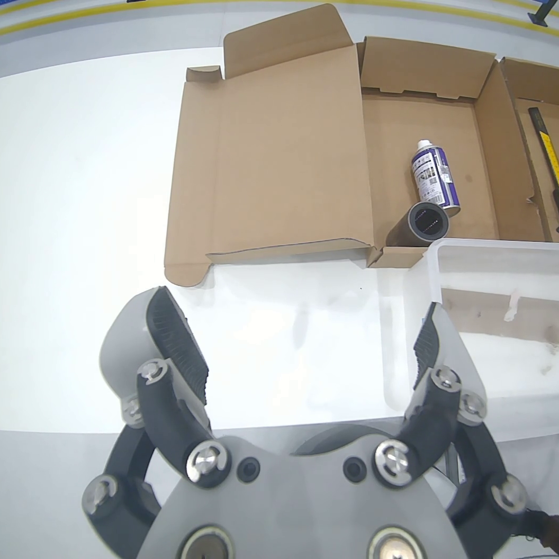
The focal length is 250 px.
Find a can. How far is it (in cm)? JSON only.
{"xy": [434, 176], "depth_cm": 32.9}
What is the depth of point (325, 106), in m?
0.333
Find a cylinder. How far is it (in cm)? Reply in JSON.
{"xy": [423, 223], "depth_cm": 30.6}
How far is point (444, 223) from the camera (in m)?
0.288
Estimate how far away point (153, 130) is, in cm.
37.8
